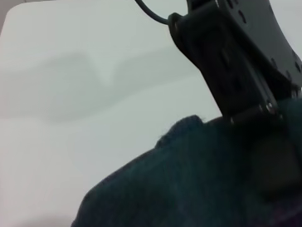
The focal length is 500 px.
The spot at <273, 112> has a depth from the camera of 22.8 cm.
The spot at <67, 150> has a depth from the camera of 51.1 cm.
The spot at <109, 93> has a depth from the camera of 57.3 cm.
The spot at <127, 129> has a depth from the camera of 53.0 cm.
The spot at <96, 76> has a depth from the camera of 59.6 cm.
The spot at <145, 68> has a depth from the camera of 60.4 cm.
